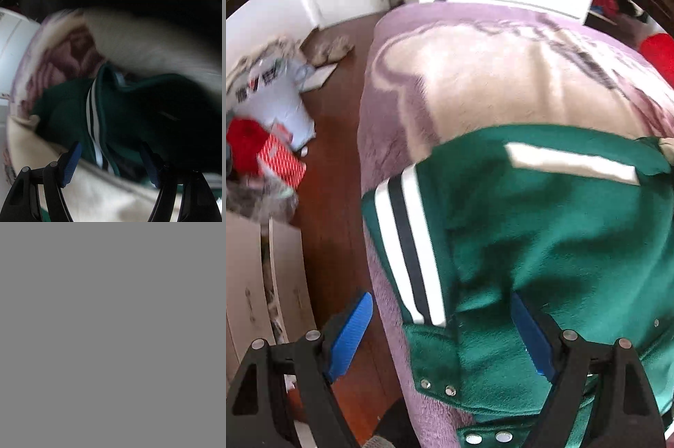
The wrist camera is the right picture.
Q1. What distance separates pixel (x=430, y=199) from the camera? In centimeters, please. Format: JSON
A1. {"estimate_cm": 13.9}

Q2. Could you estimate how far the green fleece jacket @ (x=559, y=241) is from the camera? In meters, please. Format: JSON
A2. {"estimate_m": 0.123}

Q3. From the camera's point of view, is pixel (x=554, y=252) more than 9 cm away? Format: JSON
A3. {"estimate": true}

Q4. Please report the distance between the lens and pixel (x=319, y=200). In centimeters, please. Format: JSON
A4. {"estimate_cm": 65.7}

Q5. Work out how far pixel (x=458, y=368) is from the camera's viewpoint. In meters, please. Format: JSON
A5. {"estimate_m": 0.123}

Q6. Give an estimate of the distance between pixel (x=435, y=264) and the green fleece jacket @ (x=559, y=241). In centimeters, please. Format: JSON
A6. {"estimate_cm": 8.3}

